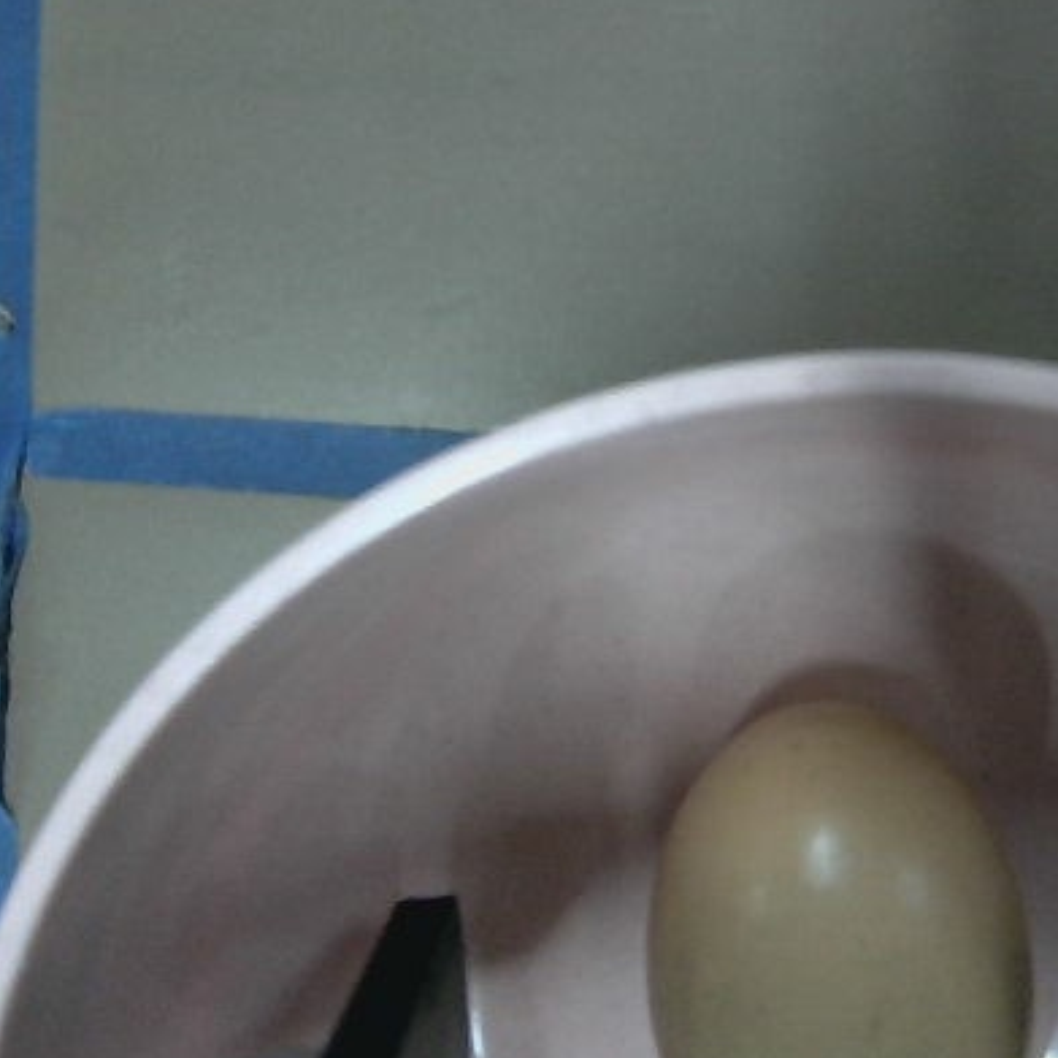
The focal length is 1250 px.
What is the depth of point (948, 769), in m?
0.144
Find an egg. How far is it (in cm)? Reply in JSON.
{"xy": [837, 929], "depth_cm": 13.2}
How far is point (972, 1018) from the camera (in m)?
0.132
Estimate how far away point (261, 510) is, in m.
0.166
